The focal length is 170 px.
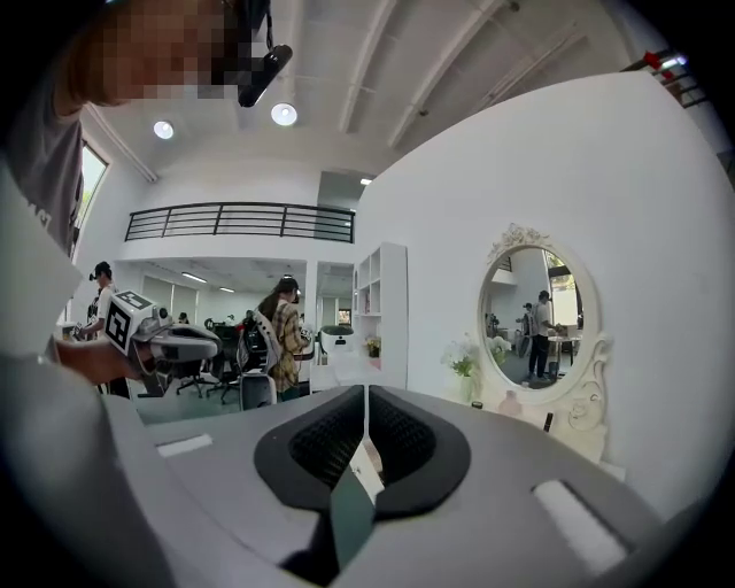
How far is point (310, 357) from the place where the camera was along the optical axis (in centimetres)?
245.8

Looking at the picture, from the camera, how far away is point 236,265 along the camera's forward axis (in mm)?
3424

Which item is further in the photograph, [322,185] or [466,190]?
[322,185]

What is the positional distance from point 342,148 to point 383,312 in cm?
479.4

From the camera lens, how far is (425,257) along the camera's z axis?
1.23 meters

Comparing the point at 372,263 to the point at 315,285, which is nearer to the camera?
the point at 372,263

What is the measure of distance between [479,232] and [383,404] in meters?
0.96

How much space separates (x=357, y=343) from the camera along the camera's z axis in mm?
2119

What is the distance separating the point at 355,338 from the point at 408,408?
2196 millimetres

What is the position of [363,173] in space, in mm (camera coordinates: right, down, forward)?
(-130, -3244, 4041)

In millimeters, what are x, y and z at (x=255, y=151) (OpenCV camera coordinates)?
(-3040, -3911, 3348)

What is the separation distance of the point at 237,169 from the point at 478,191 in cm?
559.1

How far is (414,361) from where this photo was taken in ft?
4.17

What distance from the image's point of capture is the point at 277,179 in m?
3.63

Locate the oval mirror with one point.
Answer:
(538,317)

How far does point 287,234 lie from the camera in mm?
3504

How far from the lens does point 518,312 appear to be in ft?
1.99

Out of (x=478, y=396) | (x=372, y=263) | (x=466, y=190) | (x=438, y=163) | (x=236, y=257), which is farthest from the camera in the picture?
(x=236, y=257)
